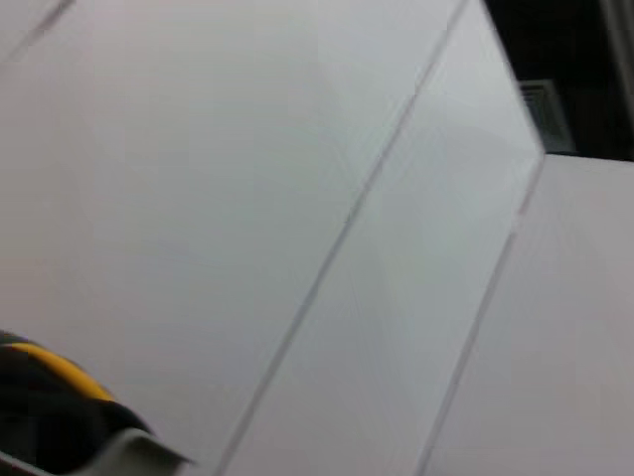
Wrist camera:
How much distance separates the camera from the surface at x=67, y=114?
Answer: Estimated at 21.2 inches.
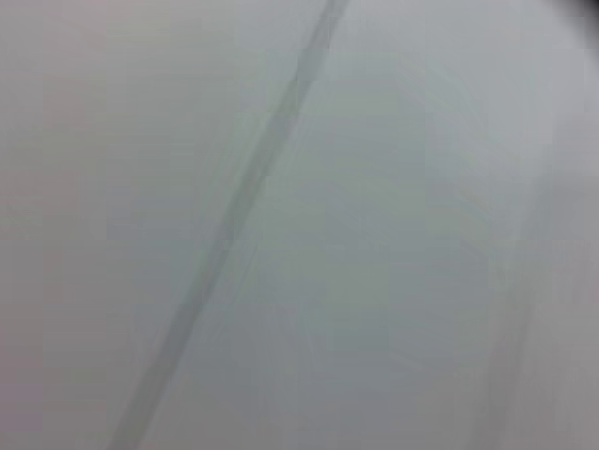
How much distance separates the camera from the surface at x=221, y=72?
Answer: Estimated at 16.2 inches.
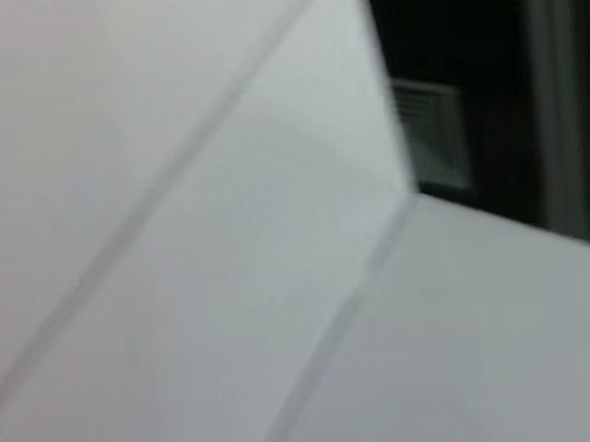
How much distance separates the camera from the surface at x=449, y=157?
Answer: Estimated at 126.9 inches.
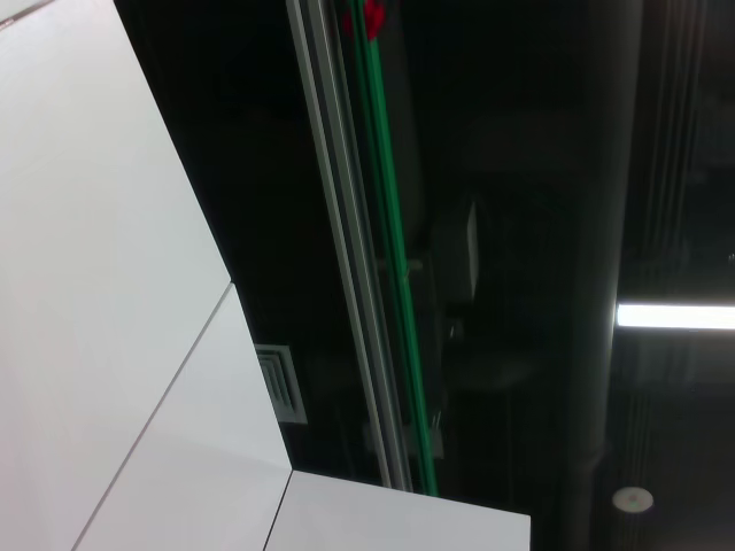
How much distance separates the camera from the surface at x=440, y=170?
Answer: Estimated at 99.8 inches.
